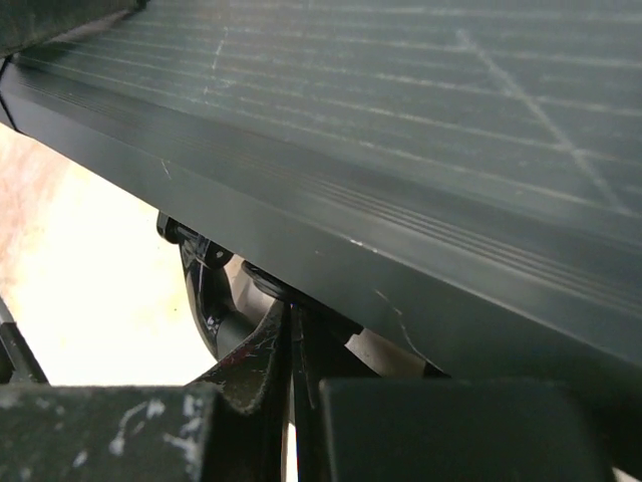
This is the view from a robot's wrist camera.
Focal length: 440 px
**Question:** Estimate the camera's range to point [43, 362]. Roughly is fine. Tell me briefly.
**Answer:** I'd say 28 cm.

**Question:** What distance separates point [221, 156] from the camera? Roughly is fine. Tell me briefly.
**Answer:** It's 8 cm away.

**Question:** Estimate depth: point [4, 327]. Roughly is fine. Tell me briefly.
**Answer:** Estimated at 32 cm.

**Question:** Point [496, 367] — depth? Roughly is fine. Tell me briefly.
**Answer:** About 5 cm.

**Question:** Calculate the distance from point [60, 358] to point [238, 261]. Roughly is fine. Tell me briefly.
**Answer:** It comes to 16 cm.

